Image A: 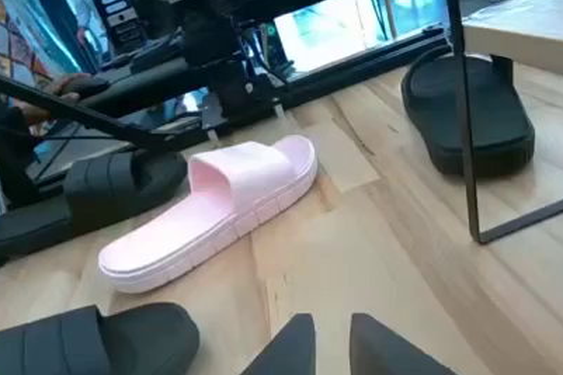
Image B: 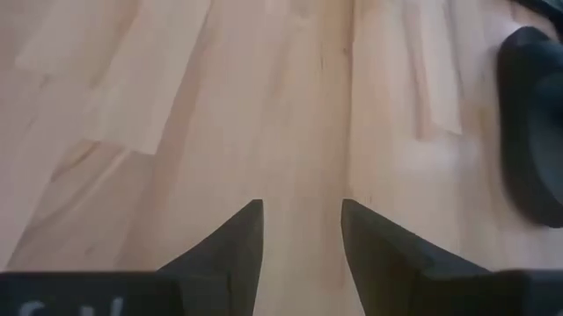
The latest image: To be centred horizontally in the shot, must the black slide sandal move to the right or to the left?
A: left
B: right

A

